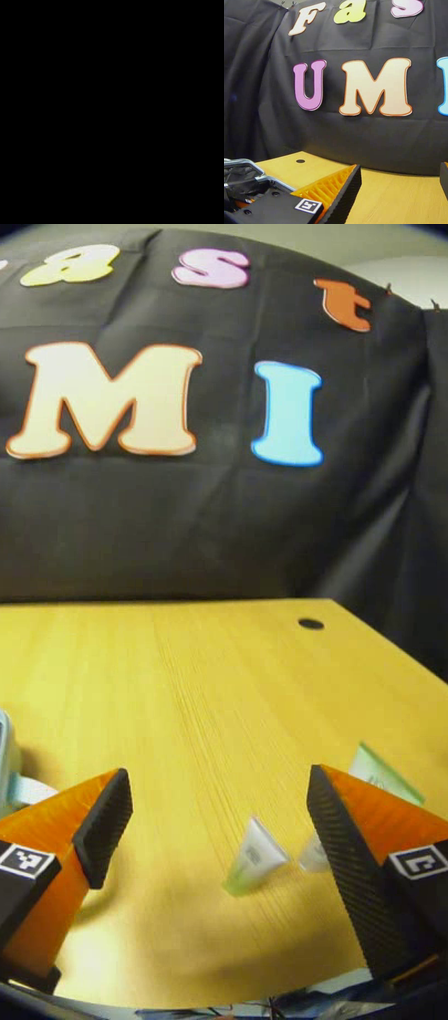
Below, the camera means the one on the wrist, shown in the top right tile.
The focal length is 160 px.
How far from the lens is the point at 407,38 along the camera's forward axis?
0.633 meters

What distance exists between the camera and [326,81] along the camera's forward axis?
856mm

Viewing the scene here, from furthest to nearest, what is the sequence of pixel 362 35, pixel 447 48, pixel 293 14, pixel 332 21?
pixel 293 14 > pixel 332 21 > pixel 362 35 > pixel 447 48

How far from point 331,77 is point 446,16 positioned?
2.369 feet

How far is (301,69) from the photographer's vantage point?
3.084ft

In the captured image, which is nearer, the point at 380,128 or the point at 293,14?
the point at 380,128

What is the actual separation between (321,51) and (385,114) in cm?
55.6

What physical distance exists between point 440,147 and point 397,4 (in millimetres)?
897

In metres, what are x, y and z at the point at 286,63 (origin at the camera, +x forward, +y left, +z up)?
(1.043, 0.375, 0.360)

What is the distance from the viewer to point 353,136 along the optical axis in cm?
79.3

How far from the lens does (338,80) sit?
81.9 centimetres

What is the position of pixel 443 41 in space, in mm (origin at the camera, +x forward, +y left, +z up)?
(538, -474, 377)

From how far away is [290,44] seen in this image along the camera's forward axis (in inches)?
41.18

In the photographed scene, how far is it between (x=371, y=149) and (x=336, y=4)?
107.5cm

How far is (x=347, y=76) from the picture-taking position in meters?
0.793

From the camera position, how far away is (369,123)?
2.434 feet

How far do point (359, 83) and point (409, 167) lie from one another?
0.522m

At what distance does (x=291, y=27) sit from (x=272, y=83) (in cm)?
50.5

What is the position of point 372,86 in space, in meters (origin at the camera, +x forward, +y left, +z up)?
(0.723, -0.170, 0.135)

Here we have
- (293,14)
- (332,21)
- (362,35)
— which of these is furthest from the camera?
(293,14)

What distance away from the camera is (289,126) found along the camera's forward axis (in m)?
1.026

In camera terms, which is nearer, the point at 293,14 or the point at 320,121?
the point at 320,121

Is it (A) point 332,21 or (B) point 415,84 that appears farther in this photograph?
(A) point 332,21
